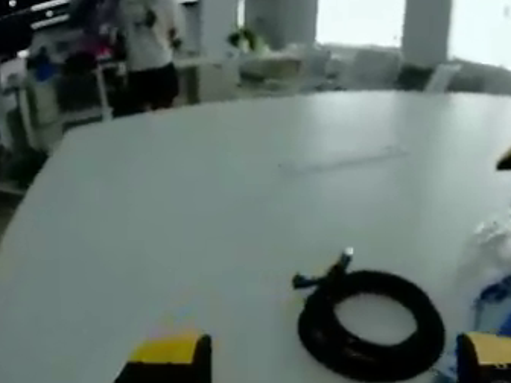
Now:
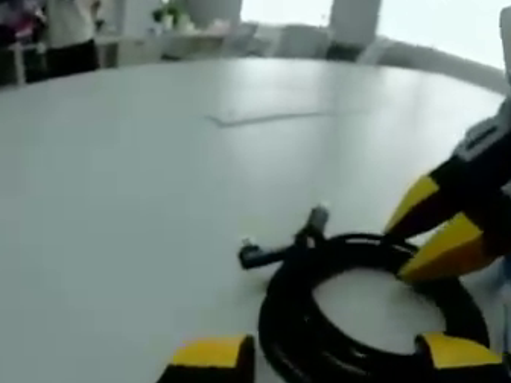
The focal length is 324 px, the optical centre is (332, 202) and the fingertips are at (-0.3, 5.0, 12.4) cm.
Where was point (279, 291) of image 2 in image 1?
[311, 305]
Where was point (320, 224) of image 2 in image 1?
[344, 263]
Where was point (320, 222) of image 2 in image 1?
[344, 262]
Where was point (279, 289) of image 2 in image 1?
[311, 304]
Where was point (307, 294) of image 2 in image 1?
[331, 309]
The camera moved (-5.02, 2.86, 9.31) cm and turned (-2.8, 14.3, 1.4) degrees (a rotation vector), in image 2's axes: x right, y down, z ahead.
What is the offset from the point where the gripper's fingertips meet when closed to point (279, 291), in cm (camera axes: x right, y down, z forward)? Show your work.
Same point in image 1: (311, 305)
Lens distortion: small
With the camera's turn undone = (311, 305) rotated by (2.8, -14.3, -1.4) degrees = (230, 294)
Shift in x = 230 - 279 = -49 px
Pixels from centre = 230 - 332 = -102 px
Depth = (focal length * move right - pixels from centre * move ahead) / shift = (324 * (-5.02) - (-102) * 9.31) / (-49) = (-1626.48 - (-949.62)) / (-49) = -676.86 / (-49) = 13.8 cm
Right of the camera ≈ -2.4 cm
Down from the camera ≈ 4.0 cm
Offset = (right, down, depth) - fingertips = (-2.4, 4.0, 13.8) - (-0.3, 5.0, 12.4) = (-2.1, -1.0, 1.4) cm
Between the fingers? maybe
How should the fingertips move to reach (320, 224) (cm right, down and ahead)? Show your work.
Same point in image 1: (344, 263)
Lens distortion: small
With the camera's turn undone = (344, 263) rotated by (2.8, -14.3, -1.4) degrees = (264, 248)
Shift in x = 264 - 320 = -56 px
Pixels from centre = 264 - 332 = -68 px
Depth = (focal length * move right - pixels from centre * move ahead) / shift = (324 * (-5.02) - (-68) * 9.31) / (-56) = (-1626.48 - (-633.08)) / (-56) = -993.4 / (-56) = 17.7 cm
Right of the camera = (x - centre x) * depth / focal length = (320 - 332) * 17.7 / 324 = -0.7 cm
Down from the camera = (y - centre y) * depth / focal length = (224 - 202) * 17.7 / 324 = 1.2 cm
Offset = (right, down, depth) - fingertips = (-0.7, 1.2, 17.7) - (-0.3, 5.0, 12.4) = (-0.4, -3.8, 5.3) cm
Between the fingers? no
